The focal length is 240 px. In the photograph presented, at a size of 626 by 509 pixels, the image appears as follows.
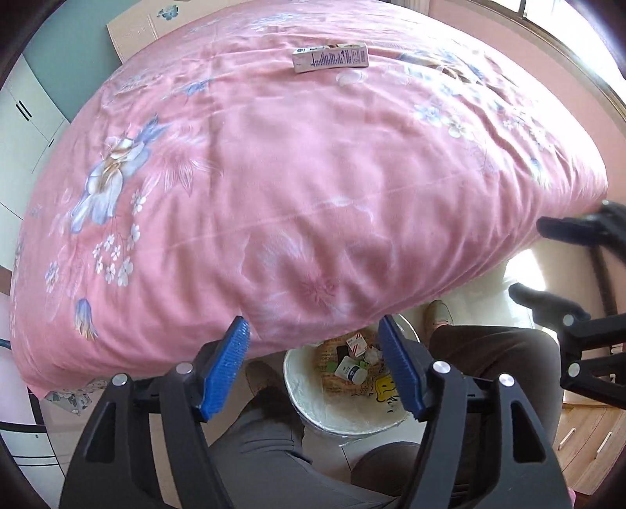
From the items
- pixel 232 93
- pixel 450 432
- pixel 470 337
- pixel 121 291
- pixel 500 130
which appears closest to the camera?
pixel 450 432

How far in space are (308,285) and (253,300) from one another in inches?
2.00

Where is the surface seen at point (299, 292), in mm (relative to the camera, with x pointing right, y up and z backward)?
(-14, -29, -211)

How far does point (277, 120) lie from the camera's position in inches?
9.75

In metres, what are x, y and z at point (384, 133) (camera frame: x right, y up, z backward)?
(0.073, 0.135, -0.223)

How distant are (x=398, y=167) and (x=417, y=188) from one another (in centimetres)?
2.8

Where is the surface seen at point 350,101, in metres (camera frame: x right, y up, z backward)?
(0.043, 0.196, -0.249)

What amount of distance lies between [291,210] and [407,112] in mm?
188

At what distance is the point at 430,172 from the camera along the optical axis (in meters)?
0.204

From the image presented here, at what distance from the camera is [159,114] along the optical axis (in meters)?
0.309

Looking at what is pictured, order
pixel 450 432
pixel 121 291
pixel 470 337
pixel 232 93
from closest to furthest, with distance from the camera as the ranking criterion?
pixel 450 432 < pixel 121 291 < pixel 232 93 < pixel 470 337

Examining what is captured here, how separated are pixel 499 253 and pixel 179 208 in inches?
14.82

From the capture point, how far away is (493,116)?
0.784 ft

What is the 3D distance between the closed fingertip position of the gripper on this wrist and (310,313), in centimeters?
9.6

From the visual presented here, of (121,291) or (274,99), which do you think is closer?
(121,291)

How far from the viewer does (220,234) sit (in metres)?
0.199

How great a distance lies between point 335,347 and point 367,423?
0.946 ft

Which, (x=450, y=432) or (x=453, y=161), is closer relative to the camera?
(x=450, y=432)

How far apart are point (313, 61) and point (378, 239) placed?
31.5 cm

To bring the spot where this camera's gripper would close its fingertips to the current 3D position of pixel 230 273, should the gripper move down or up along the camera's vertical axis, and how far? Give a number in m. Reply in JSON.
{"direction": "up", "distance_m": 0.023}

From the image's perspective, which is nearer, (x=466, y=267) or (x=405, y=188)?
(x=405, y=188)

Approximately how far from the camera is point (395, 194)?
20.3cm

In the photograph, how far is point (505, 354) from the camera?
10.59 inches

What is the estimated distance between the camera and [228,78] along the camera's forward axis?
1.062 feet

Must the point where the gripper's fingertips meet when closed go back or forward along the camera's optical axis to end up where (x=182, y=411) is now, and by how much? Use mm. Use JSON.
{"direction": "back", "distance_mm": 80}

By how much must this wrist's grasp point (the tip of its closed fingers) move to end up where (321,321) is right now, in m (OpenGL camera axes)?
(0.006, -0.027, -0.106)

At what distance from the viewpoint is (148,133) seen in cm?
28.8
